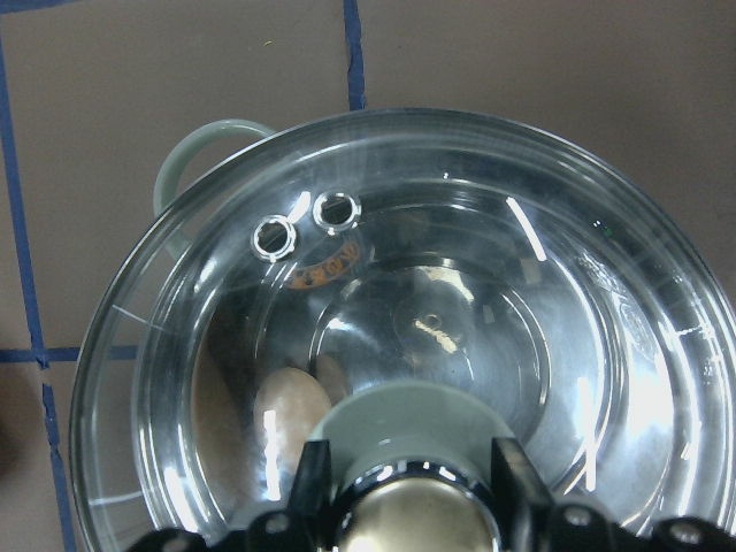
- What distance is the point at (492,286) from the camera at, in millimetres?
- 255 mm.
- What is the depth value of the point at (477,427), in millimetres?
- Estimated at 156 mm.
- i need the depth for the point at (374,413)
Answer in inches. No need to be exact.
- The depth is 6 in.
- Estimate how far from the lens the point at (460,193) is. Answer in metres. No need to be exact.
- Around 0.22 m.
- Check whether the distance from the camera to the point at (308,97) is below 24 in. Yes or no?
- yes
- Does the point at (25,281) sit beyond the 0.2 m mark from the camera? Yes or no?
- yes
